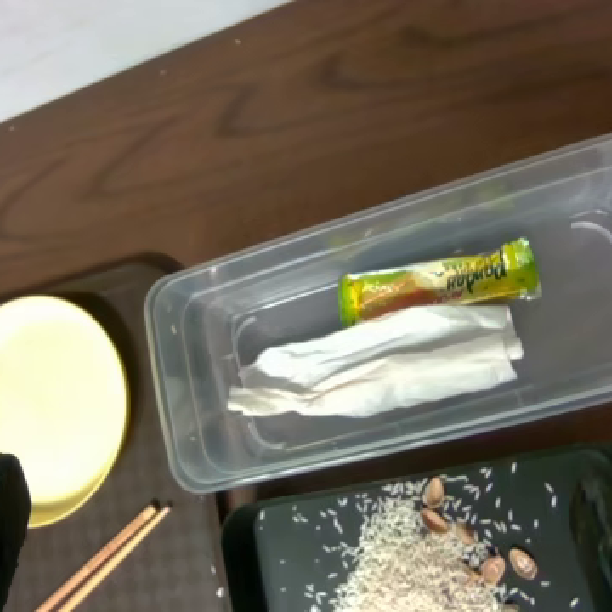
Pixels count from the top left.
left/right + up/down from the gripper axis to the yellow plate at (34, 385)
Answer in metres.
0.224 m left, 0.189 m down
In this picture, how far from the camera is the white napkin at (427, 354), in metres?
Around 0.359 m
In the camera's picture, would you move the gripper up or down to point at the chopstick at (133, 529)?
Down
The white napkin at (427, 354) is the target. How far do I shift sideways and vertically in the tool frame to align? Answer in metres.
0.086 m right, 0.108 m down
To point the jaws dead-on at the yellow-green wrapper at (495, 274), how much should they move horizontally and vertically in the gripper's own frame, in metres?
0.132 m right, 0.062 m down
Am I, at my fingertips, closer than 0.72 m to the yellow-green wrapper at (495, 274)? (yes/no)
Yes
